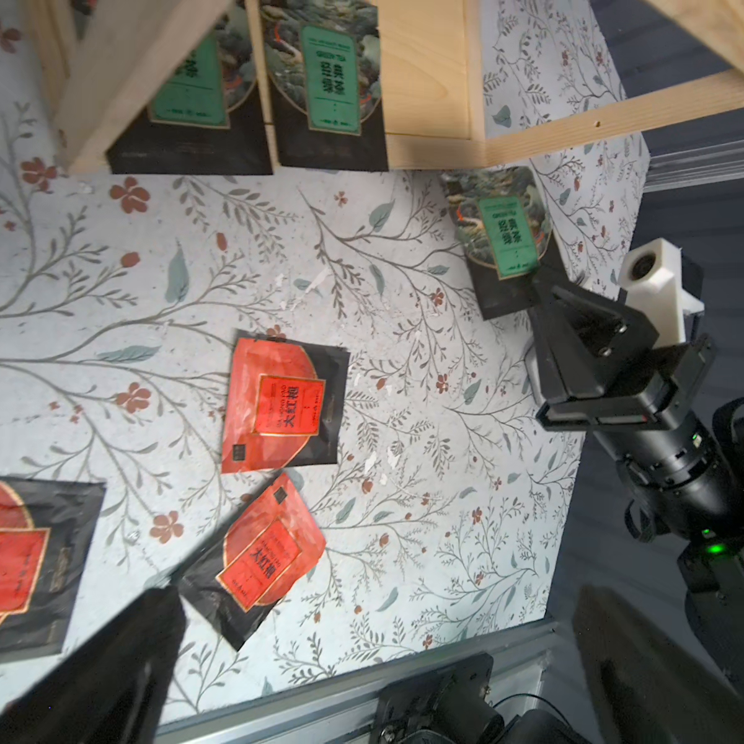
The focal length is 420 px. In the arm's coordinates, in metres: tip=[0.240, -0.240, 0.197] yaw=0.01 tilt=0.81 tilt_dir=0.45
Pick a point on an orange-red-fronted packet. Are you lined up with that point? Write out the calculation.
Orange-red-fronted packet: pixel (269, 549)
Where the gripper would land if lowered straight down: (141, 433)
Offset right in the image ≈ 0.068 m
Offset up in the image ≈ -0.089 m
Image right, in the arm's axes = (cos(yaw), sin(yaw)) = (cos(0.01), sin(0.01)) = (1.000, 0.010)
Image up, in the arm's axes = (-sin(yaw), cos(yaw)) = (-0.010, 1.000)
Move = offset right × image right + offset up × image up = 0.068 × (1.000, 0.010) + (-0.089) × (-0.010, 1.000) = (0.069, -0.088) m
New position = tip + move = (0.240, -0.240) + (0.069, -0.088) = (0.309, -0.328) m
Length of the move = √(0.069² + (-0.088)²) = 0.112 m
Lined up (within 0.02 m)? 0.112 ≥ 0.02, so no
